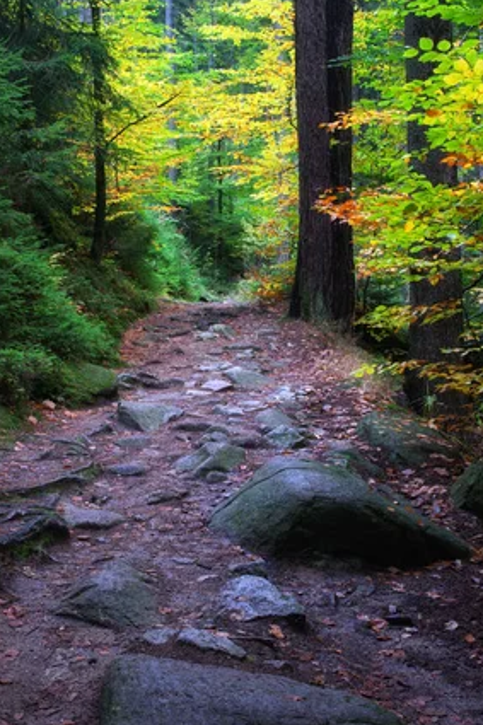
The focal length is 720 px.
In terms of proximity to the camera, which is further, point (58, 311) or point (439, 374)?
point (58, 311)

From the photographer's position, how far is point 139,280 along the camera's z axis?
15570mm

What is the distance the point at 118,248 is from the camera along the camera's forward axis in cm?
1484

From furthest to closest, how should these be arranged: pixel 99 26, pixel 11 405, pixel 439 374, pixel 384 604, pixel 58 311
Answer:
pixel 99 26, pixel 58 311, pixel 11 405, pixel 439 374, pixel 384 604

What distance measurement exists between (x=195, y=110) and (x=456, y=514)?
11803 millimetres

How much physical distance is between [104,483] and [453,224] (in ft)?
11.3

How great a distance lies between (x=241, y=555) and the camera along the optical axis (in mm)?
4922

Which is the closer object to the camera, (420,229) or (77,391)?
(420,229)

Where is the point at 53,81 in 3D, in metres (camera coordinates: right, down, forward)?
(-2.96, -4.44, 11.37)

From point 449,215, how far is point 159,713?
10.8ft

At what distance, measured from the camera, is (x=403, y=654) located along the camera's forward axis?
13.5 ft

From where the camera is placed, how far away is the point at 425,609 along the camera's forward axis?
4541 millimetres

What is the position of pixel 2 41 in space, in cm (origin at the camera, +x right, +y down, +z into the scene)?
(-354, -475, 1069)

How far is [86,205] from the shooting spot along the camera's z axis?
1379cm

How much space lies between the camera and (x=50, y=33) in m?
11.7

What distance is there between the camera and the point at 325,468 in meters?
5.51

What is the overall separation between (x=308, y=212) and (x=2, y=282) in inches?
232

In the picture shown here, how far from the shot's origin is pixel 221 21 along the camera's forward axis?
2878cm

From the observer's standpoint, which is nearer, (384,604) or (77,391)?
(384,604)

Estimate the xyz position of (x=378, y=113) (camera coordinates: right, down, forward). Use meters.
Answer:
(1.31, -2.40, 7.01)

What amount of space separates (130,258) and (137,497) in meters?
10.2

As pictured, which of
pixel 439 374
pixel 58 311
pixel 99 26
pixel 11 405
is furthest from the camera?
pixel 99 26

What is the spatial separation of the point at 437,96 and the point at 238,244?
21448 mm
